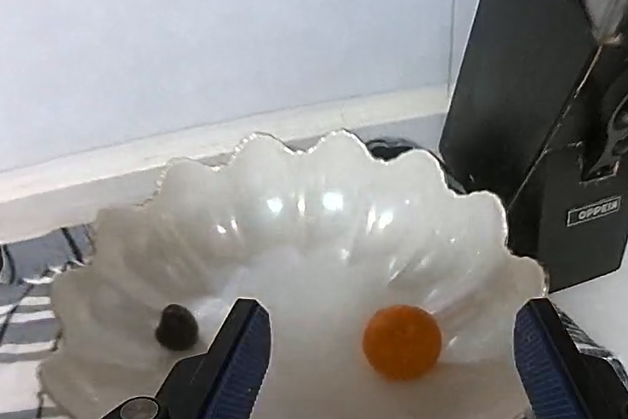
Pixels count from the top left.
(1) Turn the picture a full 360 degrees. Is the orange fruit near [401, 344] now to the left or right of the dark fruit near [179, 328]?
a: right
b: left
Solution: a: right
(2) After swapping the dark fruit near [179, 328] with the orange fruit near [401, 344], is the dark fruit near [179, 328] on the right or left side of the orange fruit near [401, 344], as seen by the camera?
a: right
b: left
Solution: a: right
